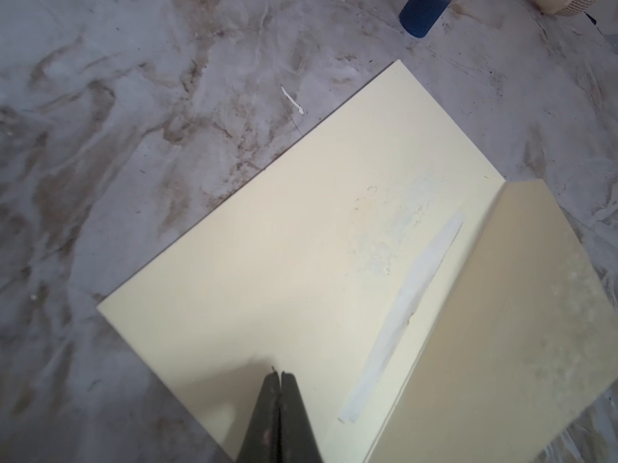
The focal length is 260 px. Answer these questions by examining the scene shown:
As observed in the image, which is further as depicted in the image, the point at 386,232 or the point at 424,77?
the point at 424,77

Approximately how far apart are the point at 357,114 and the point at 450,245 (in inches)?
3.51

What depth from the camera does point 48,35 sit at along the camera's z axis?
10.3 cm

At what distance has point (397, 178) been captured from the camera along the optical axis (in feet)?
0.514

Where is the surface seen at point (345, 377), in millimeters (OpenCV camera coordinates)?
(14, 57, 107)

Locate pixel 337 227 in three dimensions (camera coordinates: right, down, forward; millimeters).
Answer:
(13, -1, 129)

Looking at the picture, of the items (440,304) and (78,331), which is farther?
(440,304)

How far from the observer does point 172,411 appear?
0.080 meters

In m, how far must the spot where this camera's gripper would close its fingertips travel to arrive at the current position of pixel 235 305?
0.034

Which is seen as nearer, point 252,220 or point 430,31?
point 252,220

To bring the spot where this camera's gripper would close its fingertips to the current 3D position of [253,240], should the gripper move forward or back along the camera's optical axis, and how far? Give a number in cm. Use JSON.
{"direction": "forward", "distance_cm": 1.9}

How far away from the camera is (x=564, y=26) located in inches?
13.50

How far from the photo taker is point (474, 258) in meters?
0.158

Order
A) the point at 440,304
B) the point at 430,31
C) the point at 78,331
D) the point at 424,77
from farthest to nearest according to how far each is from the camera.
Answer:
the point at 430,31 → the point at 424,77 → the point at 440,304 → the point at 78,331

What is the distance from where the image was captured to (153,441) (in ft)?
0.249

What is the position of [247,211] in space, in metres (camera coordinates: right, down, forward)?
(-0.028, -0.008, 0.114)

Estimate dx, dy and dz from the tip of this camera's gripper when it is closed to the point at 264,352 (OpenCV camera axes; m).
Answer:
(-0.006, -0.011, 0.007)

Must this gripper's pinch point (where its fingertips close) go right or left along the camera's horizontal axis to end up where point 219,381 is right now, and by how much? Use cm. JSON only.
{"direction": "left", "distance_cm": 2.1}

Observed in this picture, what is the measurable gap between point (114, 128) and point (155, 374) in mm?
93

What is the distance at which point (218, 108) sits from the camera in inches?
4.94

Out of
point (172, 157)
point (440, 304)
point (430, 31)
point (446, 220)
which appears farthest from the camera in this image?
point (430, 31)

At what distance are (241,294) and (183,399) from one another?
0.039 meters

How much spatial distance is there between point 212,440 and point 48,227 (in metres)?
0.090

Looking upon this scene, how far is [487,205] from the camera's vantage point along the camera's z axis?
0.596ft

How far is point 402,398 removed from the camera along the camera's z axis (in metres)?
0.114

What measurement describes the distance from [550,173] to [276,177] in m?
0.227

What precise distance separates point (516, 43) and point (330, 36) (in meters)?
0.217
